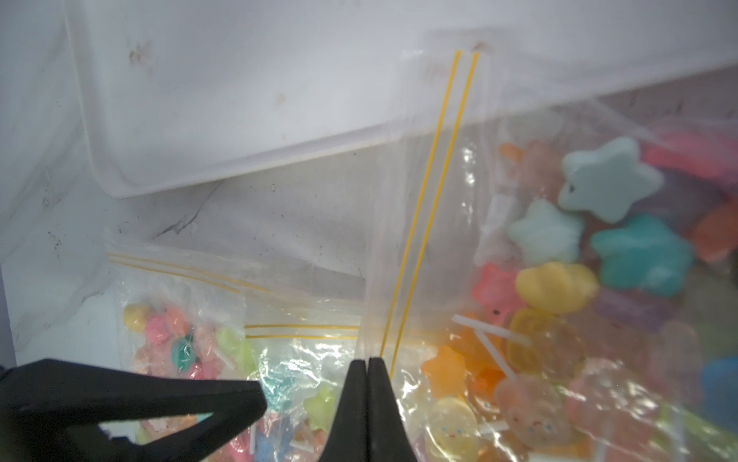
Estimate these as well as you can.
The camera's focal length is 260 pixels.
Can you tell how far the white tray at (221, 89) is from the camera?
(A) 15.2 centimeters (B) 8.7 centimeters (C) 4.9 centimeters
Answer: (A) 15.2 centimeters
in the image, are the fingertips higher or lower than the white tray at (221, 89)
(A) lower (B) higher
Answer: (A) lower
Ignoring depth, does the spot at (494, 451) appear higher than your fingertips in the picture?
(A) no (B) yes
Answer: (A) no
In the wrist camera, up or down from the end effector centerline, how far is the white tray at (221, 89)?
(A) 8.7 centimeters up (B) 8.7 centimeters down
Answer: (A) 8.7 centimeters up
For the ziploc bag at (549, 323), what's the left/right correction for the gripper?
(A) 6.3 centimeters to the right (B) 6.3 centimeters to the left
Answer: (A) 6.3 centimeters to the right
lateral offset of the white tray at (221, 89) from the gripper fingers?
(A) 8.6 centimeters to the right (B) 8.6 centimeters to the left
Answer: (B) 8.6 centimeters to the left
